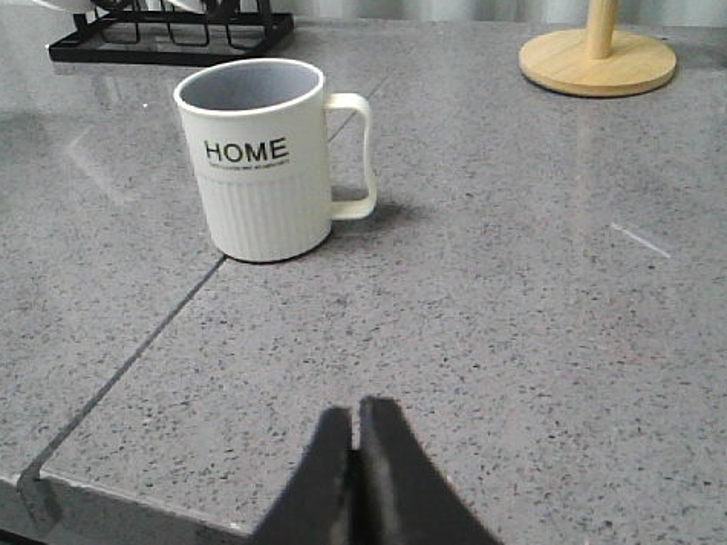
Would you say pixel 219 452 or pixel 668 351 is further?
pixel 668 351

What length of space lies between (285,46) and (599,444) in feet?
1.89

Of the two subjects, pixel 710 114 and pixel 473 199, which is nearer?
pixel 473 199

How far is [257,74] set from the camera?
0.43m

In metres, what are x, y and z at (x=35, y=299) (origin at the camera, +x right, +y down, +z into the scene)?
(-0.184, 0.015, 0.423)

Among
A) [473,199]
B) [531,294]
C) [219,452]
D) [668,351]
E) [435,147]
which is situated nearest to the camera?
[219,452]

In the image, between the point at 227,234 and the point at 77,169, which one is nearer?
the point at 227,234

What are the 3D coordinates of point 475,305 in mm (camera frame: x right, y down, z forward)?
(57, 17, 385)

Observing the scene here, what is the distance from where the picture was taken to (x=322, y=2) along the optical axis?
2.713ft

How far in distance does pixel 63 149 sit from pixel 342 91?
23.4cm

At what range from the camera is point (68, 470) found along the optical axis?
31.6cm

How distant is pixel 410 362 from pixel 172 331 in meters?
0.13

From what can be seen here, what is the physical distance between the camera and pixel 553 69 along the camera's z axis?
2.007ft

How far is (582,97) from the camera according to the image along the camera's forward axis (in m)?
0.59

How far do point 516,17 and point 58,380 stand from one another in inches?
23.85

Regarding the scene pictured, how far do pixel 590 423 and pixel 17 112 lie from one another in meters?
0.58

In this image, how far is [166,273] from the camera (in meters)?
0.43

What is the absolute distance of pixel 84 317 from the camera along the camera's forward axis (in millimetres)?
405

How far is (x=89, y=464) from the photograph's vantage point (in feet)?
1.05

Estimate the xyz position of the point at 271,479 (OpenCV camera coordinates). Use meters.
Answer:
(-0.037, 0.083, 0.303)

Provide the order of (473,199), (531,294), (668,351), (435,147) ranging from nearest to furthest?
(668,351) < (531,294) < (473,199) < (435,147)

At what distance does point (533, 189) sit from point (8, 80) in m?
0.56

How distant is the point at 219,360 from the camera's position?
36.6 cm
